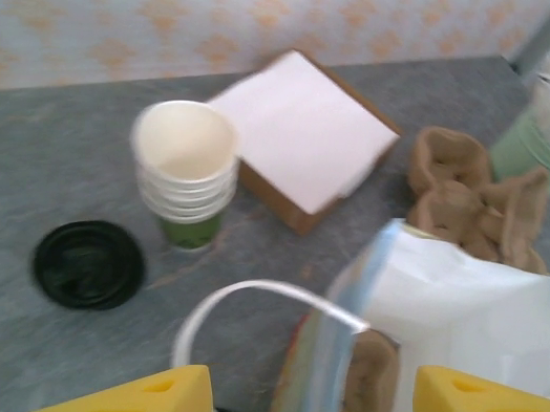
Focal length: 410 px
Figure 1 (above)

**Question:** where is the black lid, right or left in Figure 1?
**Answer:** left

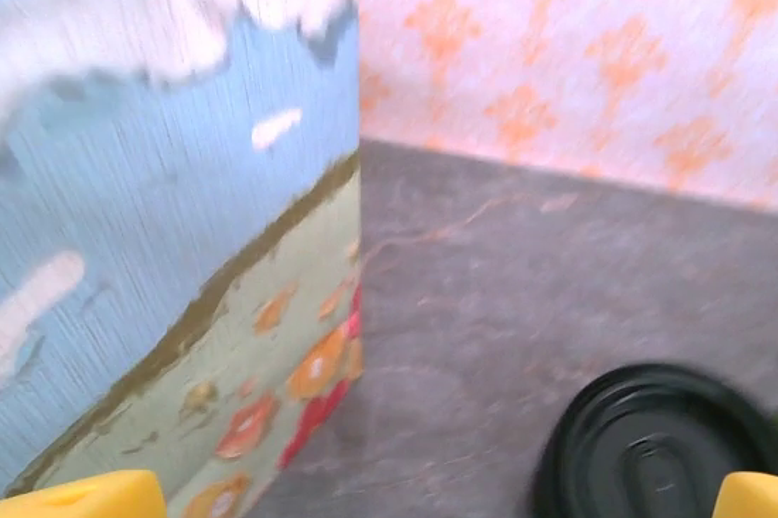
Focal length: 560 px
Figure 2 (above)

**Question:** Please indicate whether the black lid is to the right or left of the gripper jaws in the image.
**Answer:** right

